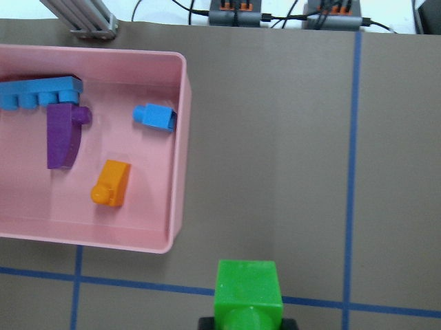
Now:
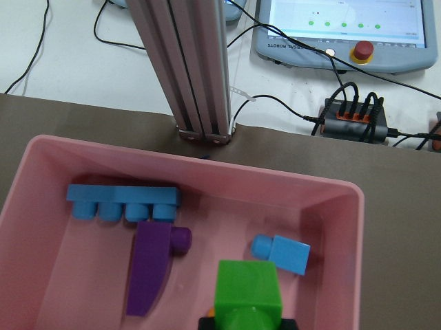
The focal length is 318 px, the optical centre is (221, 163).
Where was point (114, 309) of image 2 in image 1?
[44, 170]
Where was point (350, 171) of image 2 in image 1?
[211, 51]
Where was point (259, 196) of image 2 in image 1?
[135, 76]
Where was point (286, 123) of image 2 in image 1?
[181, 18]
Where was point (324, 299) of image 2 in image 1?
[185, 144]
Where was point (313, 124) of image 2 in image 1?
[202, 16]
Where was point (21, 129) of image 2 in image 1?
out of view
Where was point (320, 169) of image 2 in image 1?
[188, 52]
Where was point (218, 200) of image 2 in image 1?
[111, 85]
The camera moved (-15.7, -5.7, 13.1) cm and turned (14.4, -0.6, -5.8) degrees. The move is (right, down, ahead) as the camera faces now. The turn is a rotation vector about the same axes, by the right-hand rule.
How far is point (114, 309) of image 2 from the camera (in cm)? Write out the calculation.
Match in image 1: (44, 170)
Lens distortion: small
With the camera's turn undone = (44, 170) rotated by (-14.4, 0.6, 5.8) degrees = (39, 233)
Disparity in y = 233 − 309 = -76 px
Pixels from centre = 233 − 163 = 70 px
Depth = (focal length × move down − pixels from centre × move ahead) / disparity = (318 × (-5.7) − 70 × 13.1) / (-76) = (-1812.6 − 917) / (-76) = -2729.6 / (-76) = 35.9 cm
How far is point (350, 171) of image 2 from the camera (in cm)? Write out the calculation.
Match in image 1: (211, 51)
Lens distortion: small
With the camera's turn undone = (211, 51) rotated by (-14.4, 0.6, 5.8) degrees = (222, 135)
Disparity in x = 222 − 350 = -128 px
Pixels from centre = 222 − 221 = 1 px
Depth = (focal length × move right − pixels from centre × move ahead) / disparity = (318 × (-15.7) − 1 × 13.1) / (-128) = (-4992.6 − 13.1) / (-128) = -5005.7 / (-128) = 39.1 cm
